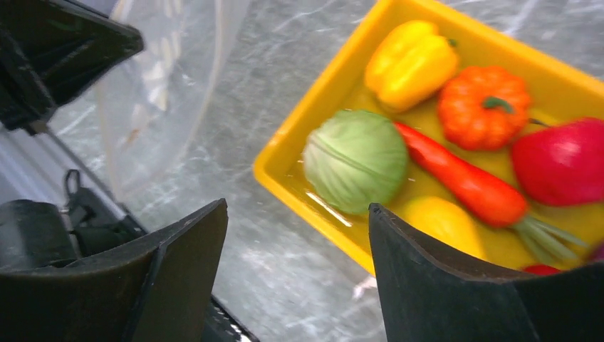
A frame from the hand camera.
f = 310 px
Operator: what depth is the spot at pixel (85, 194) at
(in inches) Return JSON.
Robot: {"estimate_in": 16.5}
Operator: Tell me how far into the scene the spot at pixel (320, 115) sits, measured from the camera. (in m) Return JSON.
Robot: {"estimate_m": 0.339}
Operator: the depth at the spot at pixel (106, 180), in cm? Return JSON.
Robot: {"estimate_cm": 42.5}
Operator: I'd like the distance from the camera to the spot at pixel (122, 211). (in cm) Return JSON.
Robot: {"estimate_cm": 41.0}
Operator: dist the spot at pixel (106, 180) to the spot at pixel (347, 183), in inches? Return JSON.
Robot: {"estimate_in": 13.8}
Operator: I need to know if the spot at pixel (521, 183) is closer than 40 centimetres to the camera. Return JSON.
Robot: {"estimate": true}
